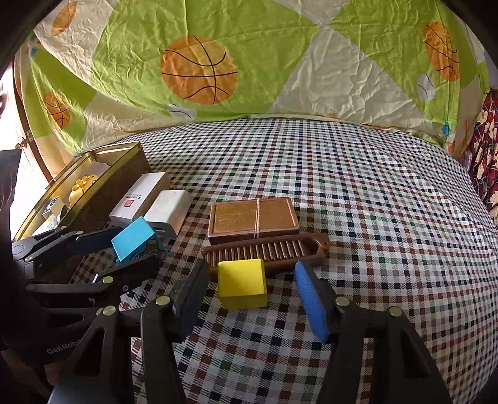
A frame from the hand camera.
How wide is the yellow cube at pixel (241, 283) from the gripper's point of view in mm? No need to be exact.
29 mm.
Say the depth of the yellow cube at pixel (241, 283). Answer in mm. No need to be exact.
108 mm.
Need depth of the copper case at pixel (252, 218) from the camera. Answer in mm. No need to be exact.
158 mm.
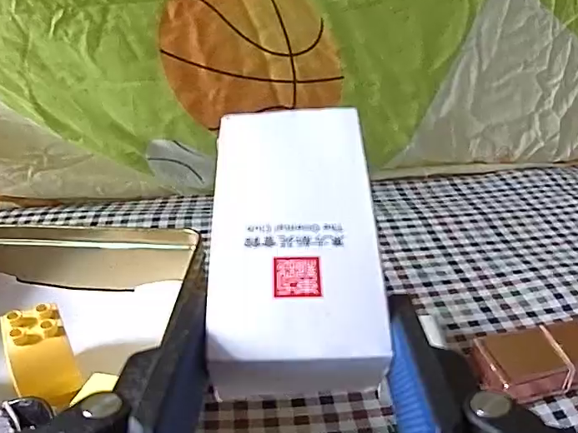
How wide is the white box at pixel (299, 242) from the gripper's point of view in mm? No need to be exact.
39 mm.
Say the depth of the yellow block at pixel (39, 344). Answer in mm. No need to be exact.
203 mm.
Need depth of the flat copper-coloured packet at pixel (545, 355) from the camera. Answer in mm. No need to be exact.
225 mm.
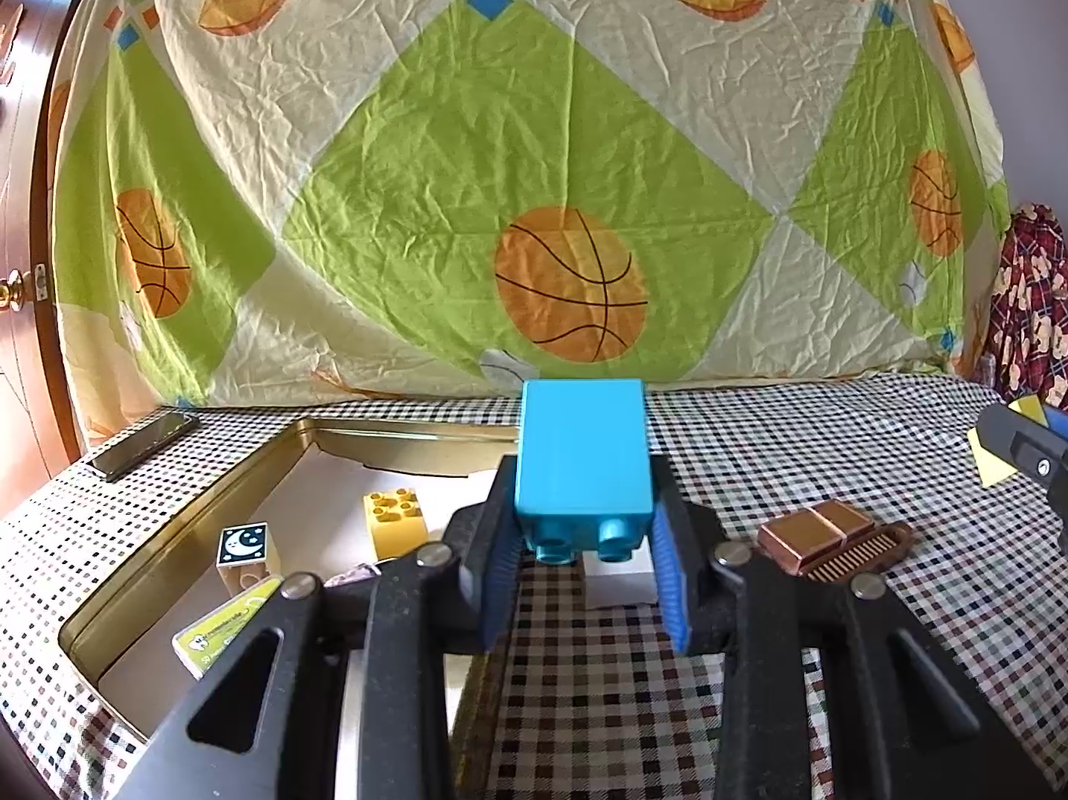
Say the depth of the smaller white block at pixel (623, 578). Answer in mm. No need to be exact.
208 mm.
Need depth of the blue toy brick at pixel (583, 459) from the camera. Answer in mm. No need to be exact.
104 mm.
